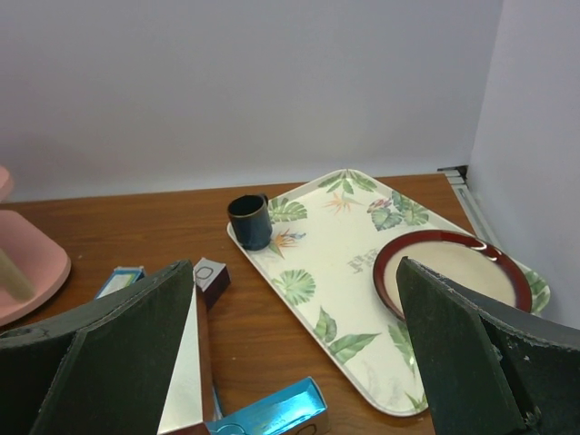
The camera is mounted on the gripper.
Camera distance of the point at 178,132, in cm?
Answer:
75.7 centimeters
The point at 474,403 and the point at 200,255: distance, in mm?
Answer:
581 millimeters
